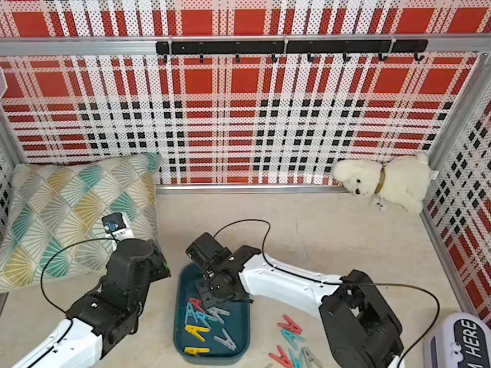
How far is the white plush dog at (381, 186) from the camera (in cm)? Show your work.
True span: about 14.3 cm
Endpoints: (381, 161), (381, 210)
Span in the image = 210 - 161 = 49 px
Focal length: about 410 px
Depth = focal length * true span / span in the image = 410 * 14.3 / 49 = 119.7 cm
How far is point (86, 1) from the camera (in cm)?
85.8
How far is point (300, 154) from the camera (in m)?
1.228
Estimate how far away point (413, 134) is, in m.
1.140
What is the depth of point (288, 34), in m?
0.917
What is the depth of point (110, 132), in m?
1.141
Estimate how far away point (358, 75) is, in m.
1.008
